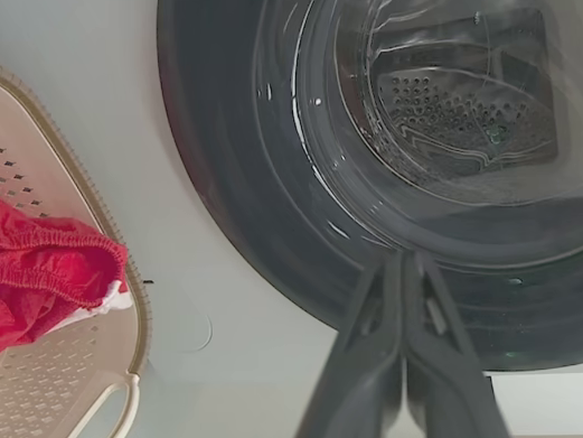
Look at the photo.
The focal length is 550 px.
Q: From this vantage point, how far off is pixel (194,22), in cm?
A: Looks like 37 centimetres.
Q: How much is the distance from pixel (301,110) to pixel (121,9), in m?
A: Just about 0.15 metres.
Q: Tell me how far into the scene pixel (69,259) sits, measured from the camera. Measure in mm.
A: The depth is 383 millimetres.
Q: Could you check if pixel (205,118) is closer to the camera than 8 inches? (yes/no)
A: no
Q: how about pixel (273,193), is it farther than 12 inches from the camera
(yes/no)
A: yes
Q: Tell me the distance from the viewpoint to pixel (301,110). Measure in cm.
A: Pixel (301,110) sits about 43 centimetres away.
